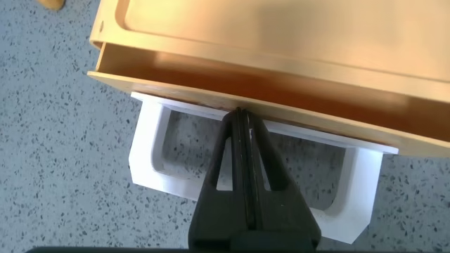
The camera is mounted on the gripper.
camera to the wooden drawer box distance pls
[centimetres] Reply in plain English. Approximately 12.7 centimeters.
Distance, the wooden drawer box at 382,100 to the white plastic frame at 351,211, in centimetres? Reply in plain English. I'd say 6.4 centimeters.
